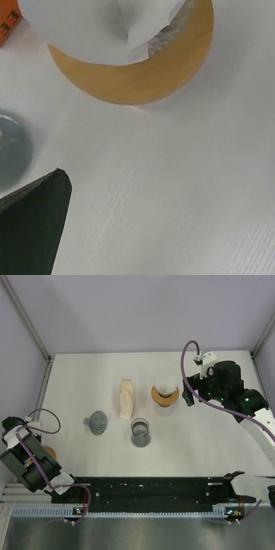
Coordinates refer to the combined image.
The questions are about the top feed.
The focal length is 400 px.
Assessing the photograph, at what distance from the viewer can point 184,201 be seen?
405mm

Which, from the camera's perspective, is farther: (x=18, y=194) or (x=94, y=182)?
(x=94, y=182)

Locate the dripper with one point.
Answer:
[139, 67]

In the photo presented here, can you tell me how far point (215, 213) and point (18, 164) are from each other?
0.688ft

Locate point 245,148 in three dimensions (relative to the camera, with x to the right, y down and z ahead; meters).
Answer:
(0.111, 0.012, 0.400)

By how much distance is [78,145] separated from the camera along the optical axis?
42.8cm

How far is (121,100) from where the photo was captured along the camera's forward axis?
0.28 meters

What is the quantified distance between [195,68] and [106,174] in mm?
183

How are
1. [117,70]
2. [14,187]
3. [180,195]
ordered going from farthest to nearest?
[14,187]
[180,195]
[117,70]

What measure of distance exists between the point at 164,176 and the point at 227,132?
0.08m

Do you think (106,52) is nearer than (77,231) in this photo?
Yes

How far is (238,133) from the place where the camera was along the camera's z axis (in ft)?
1.32

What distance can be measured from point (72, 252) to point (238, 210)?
172 mm

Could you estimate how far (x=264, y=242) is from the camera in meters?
0.39

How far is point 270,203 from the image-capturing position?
391 millimetres

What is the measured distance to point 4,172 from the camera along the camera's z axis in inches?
17.19

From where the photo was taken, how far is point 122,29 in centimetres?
29.0

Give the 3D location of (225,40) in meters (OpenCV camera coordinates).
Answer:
(0.094, -0.104, 0.414)
